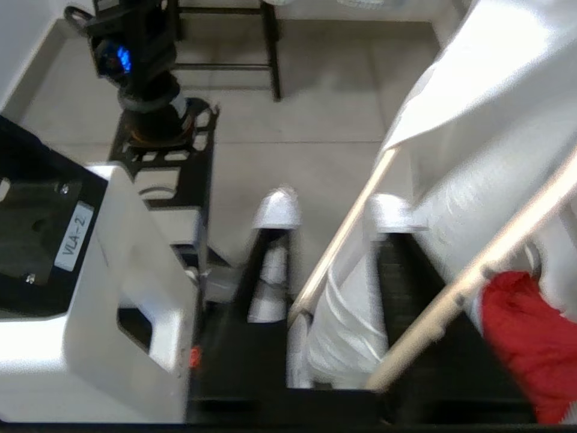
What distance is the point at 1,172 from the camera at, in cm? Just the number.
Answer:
23
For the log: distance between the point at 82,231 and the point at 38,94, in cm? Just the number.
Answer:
152
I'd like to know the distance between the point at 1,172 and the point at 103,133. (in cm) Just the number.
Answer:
123
